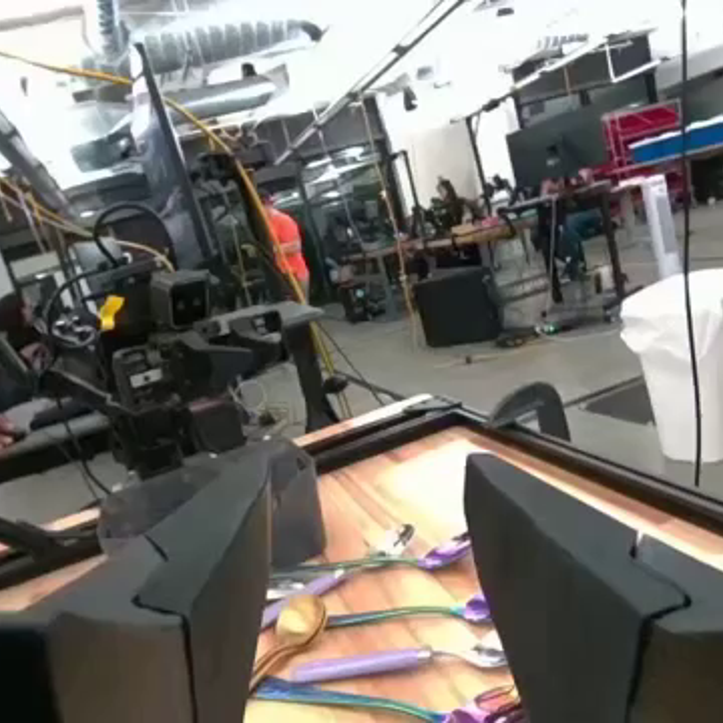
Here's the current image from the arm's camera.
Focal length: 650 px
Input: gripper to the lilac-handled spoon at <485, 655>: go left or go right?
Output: Right for the lilac-handled spoon at <485, 655>.
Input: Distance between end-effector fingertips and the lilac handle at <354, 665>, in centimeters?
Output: I'd put it at 35.8 cm.
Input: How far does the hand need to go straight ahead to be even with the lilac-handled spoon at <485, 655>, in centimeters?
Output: That'd be 21.9 cm.
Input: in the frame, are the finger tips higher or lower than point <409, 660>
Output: In the frame, the finger tips appear higher than point <409, 660>.
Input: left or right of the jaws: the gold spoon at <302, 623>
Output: Easy: left.
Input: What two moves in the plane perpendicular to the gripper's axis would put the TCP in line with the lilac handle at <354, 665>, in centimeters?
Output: It's 1.2 cm right and 27.5 cm down.
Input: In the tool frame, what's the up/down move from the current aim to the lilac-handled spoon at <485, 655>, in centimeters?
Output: I'd say 25.6 cm down.
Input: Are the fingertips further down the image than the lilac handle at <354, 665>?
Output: No.
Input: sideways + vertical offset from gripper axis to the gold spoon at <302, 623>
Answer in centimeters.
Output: Move the gripper 2.3 cm left and 29.3 cm down.
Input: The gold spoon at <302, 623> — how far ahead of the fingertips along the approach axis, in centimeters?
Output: 28.8 cm more.
